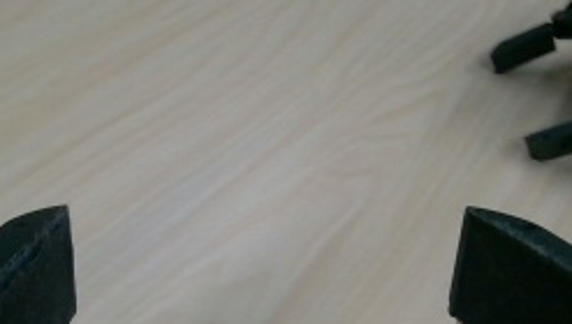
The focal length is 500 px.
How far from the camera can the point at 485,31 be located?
43.3 cm

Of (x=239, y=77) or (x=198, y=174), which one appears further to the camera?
(x=239, y=77)

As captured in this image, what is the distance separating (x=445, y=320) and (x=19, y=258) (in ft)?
0.789

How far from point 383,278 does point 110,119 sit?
185 millimetres

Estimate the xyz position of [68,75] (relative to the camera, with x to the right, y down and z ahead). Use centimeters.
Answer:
(-14.1, -5.7, 31.6)

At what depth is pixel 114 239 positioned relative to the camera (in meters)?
0.253

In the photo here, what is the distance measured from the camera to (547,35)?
14.99 inches

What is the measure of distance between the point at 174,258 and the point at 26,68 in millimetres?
167

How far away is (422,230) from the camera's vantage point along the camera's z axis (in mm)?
299

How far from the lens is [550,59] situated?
0.426 m

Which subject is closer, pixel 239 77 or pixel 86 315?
pixel 86 315

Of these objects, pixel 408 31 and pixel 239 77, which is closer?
pixel 239 77

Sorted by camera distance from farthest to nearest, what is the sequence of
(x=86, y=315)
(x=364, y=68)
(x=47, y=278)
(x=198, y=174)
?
(x=364, y=68), (x=198, y=174), (x=86, y=315), (x=47, y=278)

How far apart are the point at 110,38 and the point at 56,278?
0.297 metres

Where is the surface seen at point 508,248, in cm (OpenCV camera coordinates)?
(3.6, 1.4, 8.6)

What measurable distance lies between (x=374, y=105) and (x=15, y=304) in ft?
1.020

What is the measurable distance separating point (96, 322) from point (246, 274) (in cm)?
7.9

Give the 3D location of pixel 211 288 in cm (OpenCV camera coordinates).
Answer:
(-3.8, 6.4, 24.9)

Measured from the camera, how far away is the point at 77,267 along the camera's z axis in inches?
9.44

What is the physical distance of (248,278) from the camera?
25.6 centimetres

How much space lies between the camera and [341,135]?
13.09 inches

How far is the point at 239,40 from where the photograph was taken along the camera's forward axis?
1.212ft

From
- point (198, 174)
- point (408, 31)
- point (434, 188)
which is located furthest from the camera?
point (408, 31)
